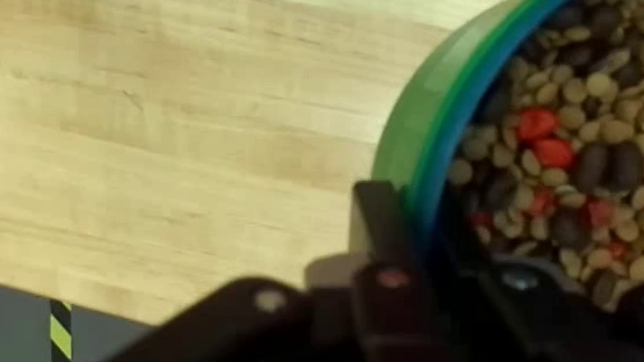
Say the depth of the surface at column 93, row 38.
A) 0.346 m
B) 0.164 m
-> A
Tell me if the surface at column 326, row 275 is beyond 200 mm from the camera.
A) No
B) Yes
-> A
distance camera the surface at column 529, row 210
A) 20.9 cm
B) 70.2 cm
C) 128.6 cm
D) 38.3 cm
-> A
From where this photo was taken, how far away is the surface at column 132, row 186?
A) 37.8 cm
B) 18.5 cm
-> A
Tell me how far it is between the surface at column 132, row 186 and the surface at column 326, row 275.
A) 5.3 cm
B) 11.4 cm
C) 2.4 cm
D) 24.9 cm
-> D
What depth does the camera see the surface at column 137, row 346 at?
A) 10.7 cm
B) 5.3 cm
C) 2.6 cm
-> A
